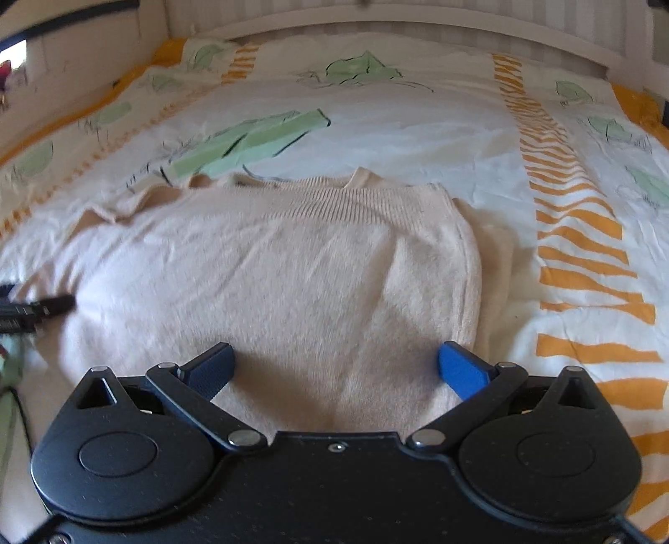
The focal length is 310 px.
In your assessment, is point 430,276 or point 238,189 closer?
point 430,276

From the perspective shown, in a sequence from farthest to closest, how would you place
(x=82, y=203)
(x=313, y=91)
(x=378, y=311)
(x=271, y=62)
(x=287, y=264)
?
(x=271, y=62) > (x=313, y=91) > (x=82, y=203) > (x=287, y=264) > (x=378, y=311)

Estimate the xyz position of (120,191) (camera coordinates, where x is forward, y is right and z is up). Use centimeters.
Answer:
(34.2, -30.2, 11.4)

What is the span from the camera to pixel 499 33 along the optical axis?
690 mm

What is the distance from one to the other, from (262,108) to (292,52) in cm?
44.6

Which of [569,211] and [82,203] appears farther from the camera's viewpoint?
[82,203]

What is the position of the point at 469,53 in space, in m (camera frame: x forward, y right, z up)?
(0.687, 0.384, 0.645)

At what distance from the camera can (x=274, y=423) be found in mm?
120

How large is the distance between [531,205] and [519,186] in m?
0.037

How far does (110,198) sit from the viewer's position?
1.076ft

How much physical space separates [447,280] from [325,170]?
0.591 ft

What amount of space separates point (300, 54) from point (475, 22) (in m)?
0.574

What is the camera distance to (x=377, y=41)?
2.435 ft

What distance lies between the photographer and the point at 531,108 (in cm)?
49.6

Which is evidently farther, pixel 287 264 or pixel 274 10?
pixel 274 10

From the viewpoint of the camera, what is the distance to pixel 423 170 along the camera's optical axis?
0.281 meters

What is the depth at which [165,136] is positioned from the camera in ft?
1.647

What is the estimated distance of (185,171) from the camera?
1.158ft

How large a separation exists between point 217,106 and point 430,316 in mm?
698

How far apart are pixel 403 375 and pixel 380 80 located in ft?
2.412

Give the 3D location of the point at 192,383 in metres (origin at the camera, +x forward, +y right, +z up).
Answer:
(0.090, -0.048, -0.036)

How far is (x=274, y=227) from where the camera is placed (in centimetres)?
20.0

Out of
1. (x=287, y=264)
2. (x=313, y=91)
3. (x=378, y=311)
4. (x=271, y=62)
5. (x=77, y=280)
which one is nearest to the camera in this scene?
(x=378, y=311)
